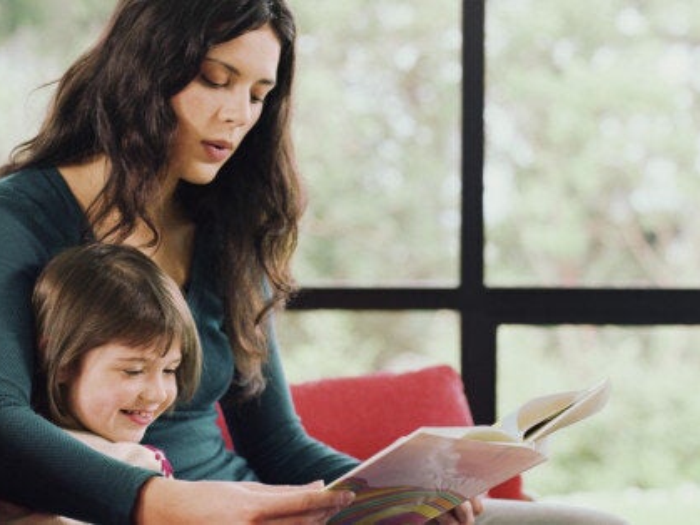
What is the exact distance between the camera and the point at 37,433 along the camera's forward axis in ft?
4.82

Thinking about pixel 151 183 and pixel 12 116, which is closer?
pixel 151 183

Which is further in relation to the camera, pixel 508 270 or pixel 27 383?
pixel 508 270

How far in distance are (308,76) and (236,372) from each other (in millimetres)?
1378

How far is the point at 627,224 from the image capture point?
11.2 ft

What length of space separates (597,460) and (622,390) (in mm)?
180

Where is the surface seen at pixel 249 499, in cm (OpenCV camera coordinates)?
(-10, 24, 137)

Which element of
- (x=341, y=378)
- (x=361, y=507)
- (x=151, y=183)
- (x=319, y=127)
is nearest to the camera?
(x=361, y=507)

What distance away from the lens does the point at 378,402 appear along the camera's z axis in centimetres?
261

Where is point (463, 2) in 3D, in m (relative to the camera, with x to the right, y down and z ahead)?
(0.25, -0.57, 3.04)

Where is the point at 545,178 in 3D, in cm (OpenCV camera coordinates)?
(47, -20, 334)

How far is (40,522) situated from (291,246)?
0.69 metres

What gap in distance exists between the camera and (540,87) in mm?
3269

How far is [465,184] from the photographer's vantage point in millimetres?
3048

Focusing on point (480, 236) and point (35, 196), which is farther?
point (480, 236)

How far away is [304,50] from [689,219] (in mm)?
1024

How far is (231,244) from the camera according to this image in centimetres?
200

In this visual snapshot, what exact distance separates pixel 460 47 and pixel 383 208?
49cm

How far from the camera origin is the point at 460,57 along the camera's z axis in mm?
3052

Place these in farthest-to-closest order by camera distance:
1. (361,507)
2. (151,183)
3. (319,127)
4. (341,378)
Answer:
(319,127)
(341,378)
(151,183)
(361,507)

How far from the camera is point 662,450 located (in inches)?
131

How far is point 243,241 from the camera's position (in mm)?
2009

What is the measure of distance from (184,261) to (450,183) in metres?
1.37
